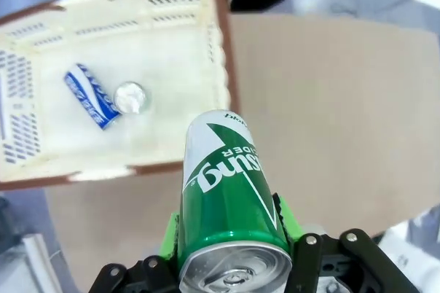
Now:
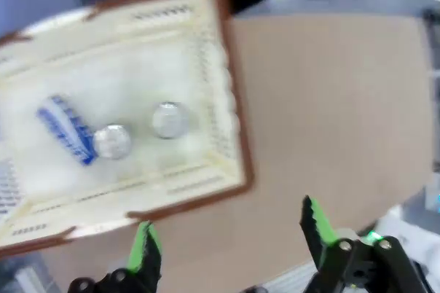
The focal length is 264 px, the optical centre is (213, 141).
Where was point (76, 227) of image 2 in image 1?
[81, 172]
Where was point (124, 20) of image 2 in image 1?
[143, 3]
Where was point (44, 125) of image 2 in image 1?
[68, 88]
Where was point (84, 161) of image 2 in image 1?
[99, 124]
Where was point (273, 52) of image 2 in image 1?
[282, 45]
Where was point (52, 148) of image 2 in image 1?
[73, 110]
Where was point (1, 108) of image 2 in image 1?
[32, 71]
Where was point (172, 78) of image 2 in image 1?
[185, 59]
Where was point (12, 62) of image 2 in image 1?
[47, 30]
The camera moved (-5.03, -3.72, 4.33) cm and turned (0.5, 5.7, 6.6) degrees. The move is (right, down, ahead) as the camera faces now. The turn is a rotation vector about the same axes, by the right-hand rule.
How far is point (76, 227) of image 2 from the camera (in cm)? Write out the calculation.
Same point in image 1: (81, 172)
Lens distortion: too large to triangulate
Depth by eye ~ 27.6 cm
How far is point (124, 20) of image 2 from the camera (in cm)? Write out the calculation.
Same point in image 1: (143, 3)
Lens distortion: too large to triangulate
Depth by eye ~ 29.2 cm
